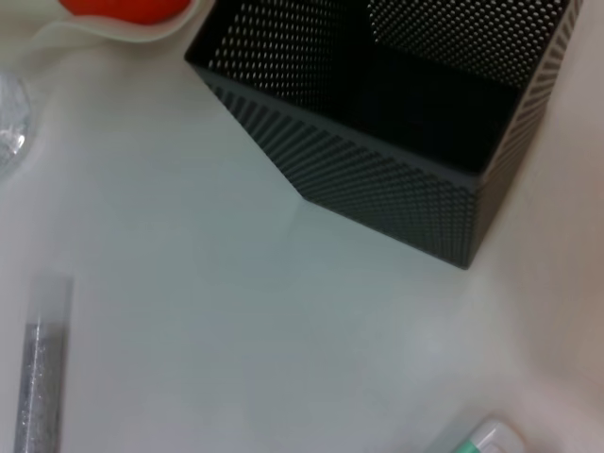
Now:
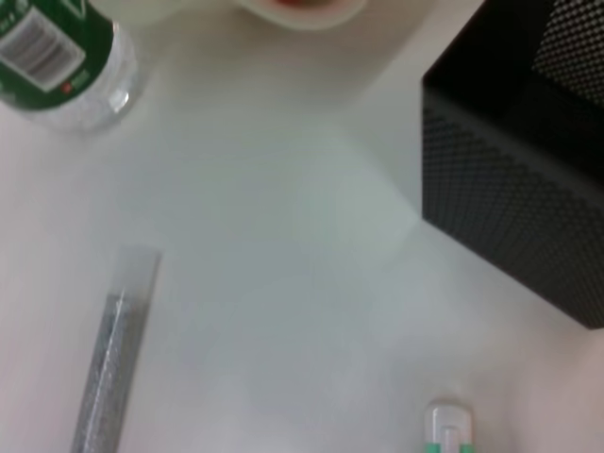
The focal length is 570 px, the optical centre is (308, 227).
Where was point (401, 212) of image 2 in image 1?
[284, 196]
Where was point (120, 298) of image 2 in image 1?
[37, 326]
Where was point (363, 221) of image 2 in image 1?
[252, 210]
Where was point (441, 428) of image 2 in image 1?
[346, 387]
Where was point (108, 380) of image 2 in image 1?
[36, 404]
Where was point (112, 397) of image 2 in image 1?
[43, 420]
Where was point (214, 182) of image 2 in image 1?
[113, 202]
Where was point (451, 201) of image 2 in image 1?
[295, 171]
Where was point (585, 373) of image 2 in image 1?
[467, 309]
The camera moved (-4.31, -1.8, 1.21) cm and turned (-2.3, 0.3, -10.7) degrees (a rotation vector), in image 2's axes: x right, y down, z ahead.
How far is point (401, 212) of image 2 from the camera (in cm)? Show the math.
Same point in image 1: (284, 196)
Lens distortion: small
With the camera's turn undone = (284, 196) rotated by (2.3, -0.3, 10.7) degrees = (289, 169)
Disparity in x = 289 - 401 = -112 px
Pixels from centre = 289 - 308 = -19 px
Depth = (focal length * move right - pixels from centre * move ahead) / disparity = (570 * (-4.31) - (-19) * 1.21) / (-112) = (-2456.7 - (-22.99)) / (-112) = -2433.71 / (-112) = 21.7 cm
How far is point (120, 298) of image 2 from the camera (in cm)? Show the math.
Same point in image 1: (37, 326)
Lens distortion: small
With the camera's turn undone = (37, 326) rotated by (2.3, -0.3, 10.7) degrees = (23, 251)
Disparity in x = 23 - 120 = -97 px
Pixels from centre = 23 - 308 = -285 px
Depth = (focal length * move right - pixels from centre * move ahead) / disparity = (570 * (-4.31) - (-285) * 1.21) / (-97) = (-2456.7 - (-344.85)) / (-97) = -2111.85 / (-97) = 21.8 cm
